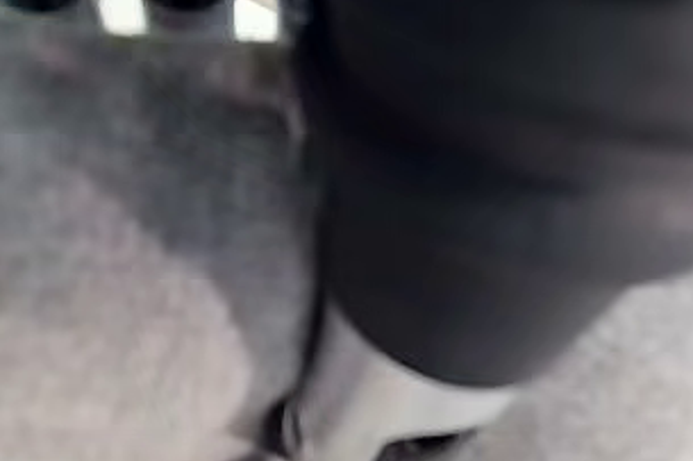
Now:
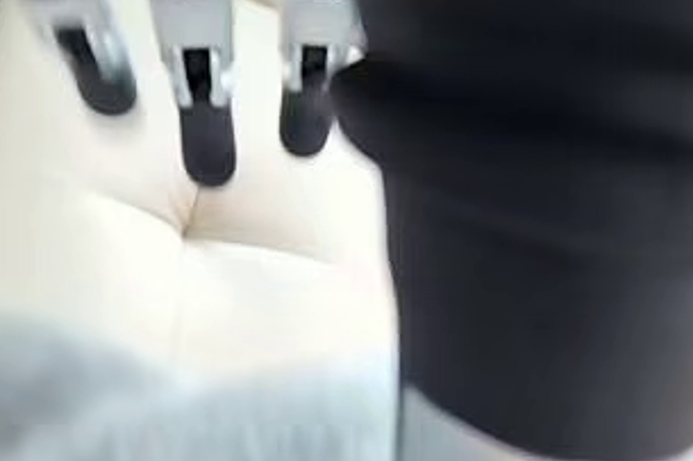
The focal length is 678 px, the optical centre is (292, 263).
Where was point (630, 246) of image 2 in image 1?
on the gripper
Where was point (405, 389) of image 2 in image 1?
on the gripper
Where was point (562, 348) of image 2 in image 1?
on the gripper
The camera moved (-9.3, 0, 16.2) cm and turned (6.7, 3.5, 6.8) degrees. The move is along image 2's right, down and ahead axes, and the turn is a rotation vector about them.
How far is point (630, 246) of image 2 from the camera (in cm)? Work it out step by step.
In image 1: it moves with the camera, so can't triangulate
Estimated depth ~ 5.3 cm
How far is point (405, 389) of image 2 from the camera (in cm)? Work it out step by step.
In image 1: it moves with the camera, so can't triangulate
Estimated depth ~ 7.4 cm
